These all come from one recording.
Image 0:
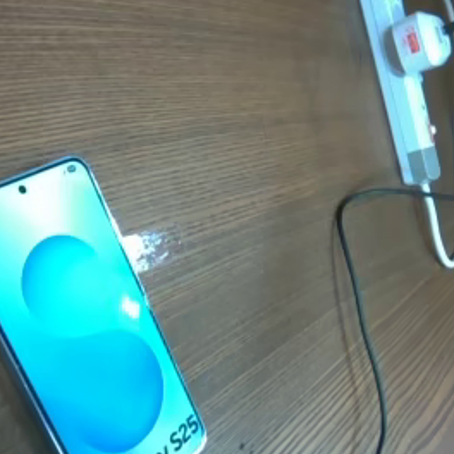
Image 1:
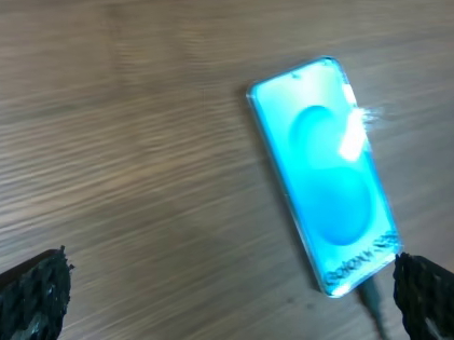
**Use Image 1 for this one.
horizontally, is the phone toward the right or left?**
right

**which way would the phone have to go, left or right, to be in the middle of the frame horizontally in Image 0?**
right

